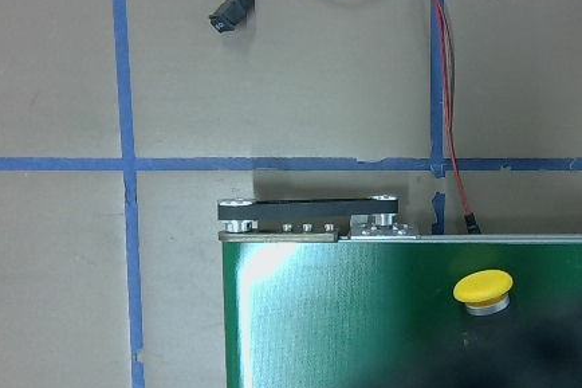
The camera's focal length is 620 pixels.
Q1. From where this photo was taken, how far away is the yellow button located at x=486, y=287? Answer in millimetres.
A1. Roughly 414 mm

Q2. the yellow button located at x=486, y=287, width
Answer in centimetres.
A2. Roughly 2.2 cm

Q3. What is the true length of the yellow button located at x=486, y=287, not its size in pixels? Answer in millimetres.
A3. Roughly 39 mm

